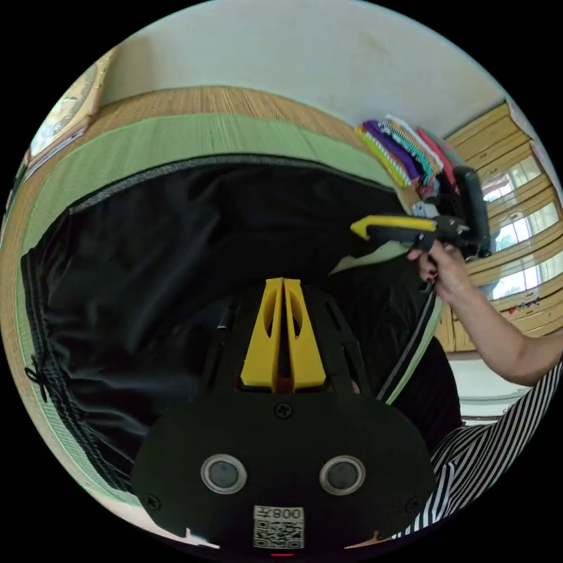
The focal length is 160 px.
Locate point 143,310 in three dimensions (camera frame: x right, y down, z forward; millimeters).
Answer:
(-152, 25, 139)

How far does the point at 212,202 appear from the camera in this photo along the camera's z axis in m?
0.199

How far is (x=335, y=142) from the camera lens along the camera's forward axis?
43.5 centimetres

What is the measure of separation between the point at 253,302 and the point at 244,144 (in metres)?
0.346

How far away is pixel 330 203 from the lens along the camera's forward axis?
0.305 meters

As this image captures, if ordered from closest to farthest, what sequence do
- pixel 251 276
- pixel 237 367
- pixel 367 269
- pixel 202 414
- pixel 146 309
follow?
pixel 202 414
pixel 237 367
pixel 146 309
pixel 251 276
pixel 367 269

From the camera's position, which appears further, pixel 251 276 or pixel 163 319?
pixel 251 276

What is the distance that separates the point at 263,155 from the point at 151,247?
10.30 inches

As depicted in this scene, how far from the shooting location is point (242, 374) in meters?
0.063

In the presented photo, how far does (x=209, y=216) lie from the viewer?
0.192m

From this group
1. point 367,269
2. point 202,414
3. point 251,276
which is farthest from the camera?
point 367,269

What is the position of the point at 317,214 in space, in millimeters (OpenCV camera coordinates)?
(61, -132, 282)

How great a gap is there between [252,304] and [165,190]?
224 millimetres

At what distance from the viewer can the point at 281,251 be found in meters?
0.236

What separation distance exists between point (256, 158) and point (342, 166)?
28.4cm

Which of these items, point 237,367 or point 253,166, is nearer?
point 237,367

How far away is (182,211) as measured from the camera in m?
0.180

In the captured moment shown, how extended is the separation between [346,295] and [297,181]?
232 millimetres

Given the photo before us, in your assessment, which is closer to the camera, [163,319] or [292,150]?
[163,319]

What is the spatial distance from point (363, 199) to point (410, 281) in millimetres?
258

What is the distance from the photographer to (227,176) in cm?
22.1

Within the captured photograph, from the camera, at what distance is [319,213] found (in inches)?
11.23

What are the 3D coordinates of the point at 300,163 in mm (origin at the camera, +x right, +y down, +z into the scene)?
(35, -269, 299)
